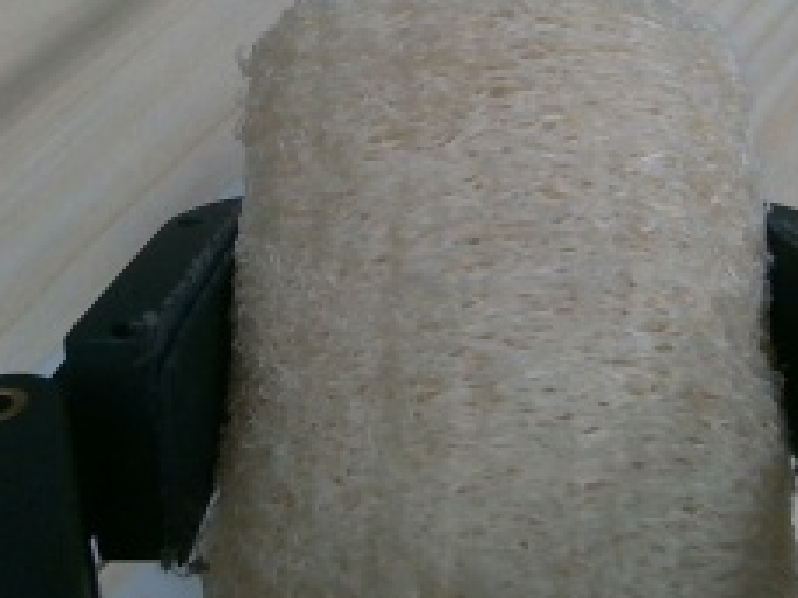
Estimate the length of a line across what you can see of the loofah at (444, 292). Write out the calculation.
Real size ≈ 4.6 cm
Endpoints: (236, 292), (761, 292)
Size in the image = 761 − 236 = 525 px
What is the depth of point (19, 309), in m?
0.141
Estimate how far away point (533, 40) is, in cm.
6.2
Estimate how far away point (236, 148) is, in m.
0.151
